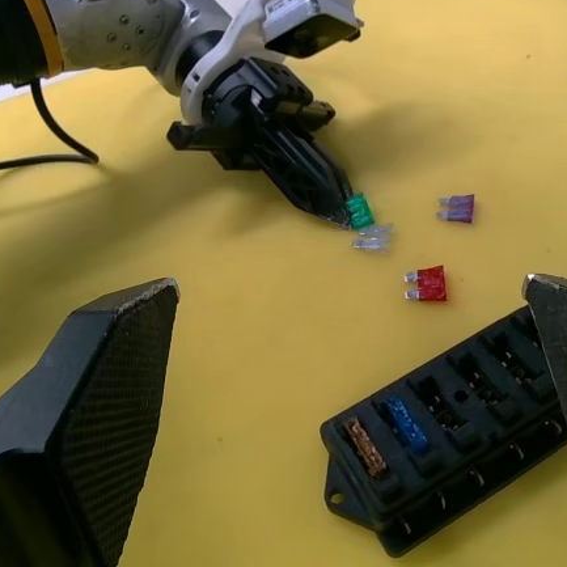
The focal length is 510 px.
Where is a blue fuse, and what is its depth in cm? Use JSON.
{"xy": [409, 432], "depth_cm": 17.3}
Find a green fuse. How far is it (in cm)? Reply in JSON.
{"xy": [360, 214], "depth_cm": 28.3}
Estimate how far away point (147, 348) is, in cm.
8.6
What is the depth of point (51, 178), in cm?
35.7
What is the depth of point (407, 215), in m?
0.28
